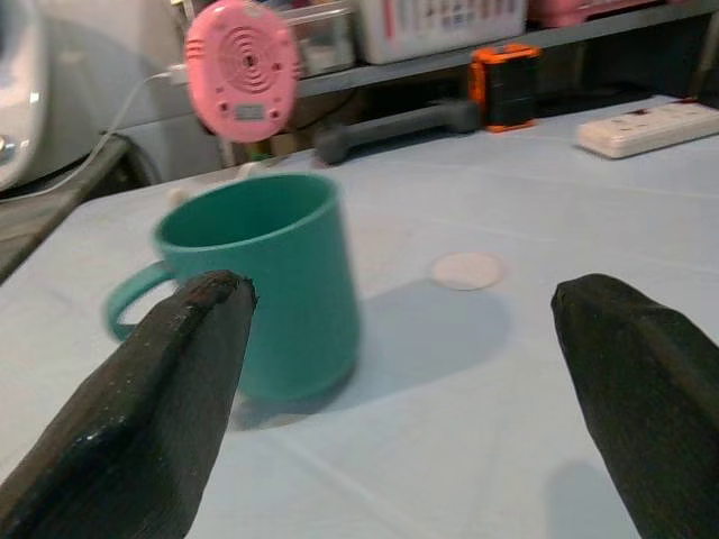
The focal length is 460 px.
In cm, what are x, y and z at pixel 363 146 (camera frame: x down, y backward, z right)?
(-13.7, -54.1, 0.5)

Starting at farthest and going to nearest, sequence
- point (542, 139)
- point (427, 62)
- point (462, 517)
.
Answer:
point (427, 62)
point (542, 139)
point (462, 517)

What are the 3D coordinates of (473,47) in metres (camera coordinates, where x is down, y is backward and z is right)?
(-0.281, -0.593, 0.150)

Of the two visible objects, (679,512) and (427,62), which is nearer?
(679,512)

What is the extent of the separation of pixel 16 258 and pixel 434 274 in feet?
1.404

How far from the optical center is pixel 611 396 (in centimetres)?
7.8

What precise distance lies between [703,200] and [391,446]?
0.980 ft

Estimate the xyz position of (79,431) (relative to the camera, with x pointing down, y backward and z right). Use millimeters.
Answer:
(20, -54, -34)

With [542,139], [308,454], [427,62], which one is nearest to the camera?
[308,454]

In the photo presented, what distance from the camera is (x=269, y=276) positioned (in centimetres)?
17.2

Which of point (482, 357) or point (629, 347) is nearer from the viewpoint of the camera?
point (629, 347)

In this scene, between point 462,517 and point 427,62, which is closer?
point 462,517

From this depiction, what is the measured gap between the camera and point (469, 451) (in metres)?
0.184

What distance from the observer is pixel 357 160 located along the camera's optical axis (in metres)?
0.534

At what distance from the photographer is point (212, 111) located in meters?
0.504

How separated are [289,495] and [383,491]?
0.038 metres

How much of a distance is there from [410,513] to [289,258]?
105mm

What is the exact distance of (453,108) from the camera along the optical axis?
53.1 cm

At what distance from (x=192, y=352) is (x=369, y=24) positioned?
57.8cm

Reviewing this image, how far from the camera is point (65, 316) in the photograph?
0.338 metres

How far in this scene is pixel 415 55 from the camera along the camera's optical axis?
0.583m

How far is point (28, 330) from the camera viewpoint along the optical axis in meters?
0.328

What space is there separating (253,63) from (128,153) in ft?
1.456
